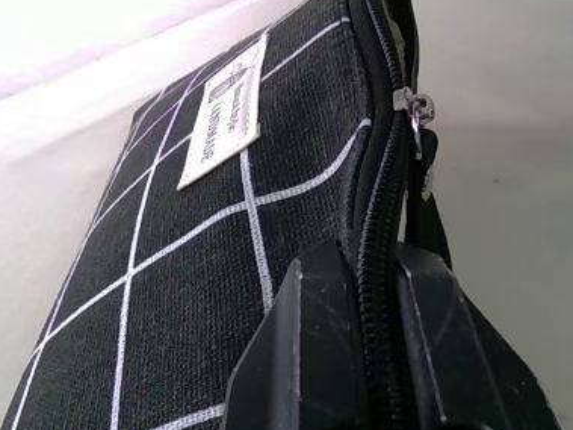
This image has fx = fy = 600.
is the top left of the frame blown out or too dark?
It's blown out, with the background there close to pure white.
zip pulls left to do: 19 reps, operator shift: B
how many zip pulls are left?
There are 19 reps left.
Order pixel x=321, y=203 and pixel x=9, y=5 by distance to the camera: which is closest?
pixel x=321, y=203
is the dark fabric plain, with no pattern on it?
No, it has a grid of pale lines across it.
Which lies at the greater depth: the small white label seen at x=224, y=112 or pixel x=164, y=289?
the small white label seen at x=224, y=112
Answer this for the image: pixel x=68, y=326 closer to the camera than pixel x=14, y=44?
yes
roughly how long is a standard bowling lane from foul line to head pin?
about 18 m (60 ft)
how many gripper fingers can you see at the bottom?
two
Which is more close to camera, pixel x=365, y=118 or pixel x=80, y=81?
pixel x=365, y=118
